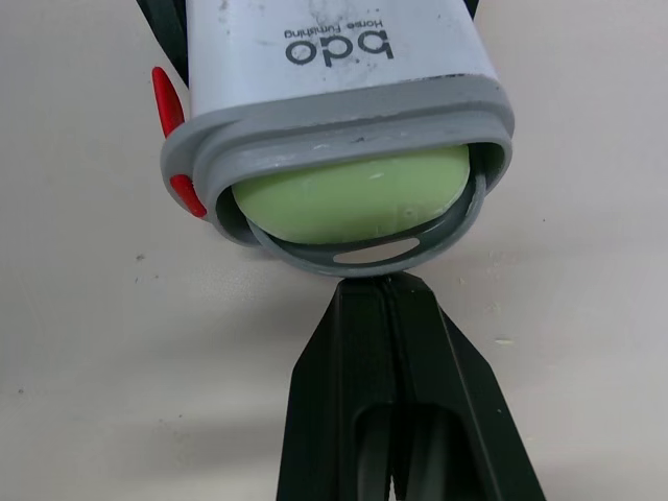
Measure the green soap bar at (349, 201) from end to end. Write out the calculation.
Real span ≈ 4.1 cm
Edge pixels: (247, 217), (465, 184)
Span in the image = √((465 − 247)² + (217 − 184)²) = 220 px
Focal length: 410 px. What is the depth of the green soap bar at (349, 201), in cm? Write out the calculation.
Depth = focal length × real span / span in the image = 410 × 4.1 / 220 = 7.6 cm
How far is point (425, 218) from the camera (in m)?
0.078
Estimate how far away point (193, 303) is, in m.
0.107
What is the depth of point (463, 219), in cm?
8.2
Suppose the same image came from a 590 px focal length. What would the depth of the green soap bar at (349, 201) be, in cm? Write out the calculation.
Depth = focal length × real span / span in the image = 590 × 4.1 / 220 = 11.0 cm
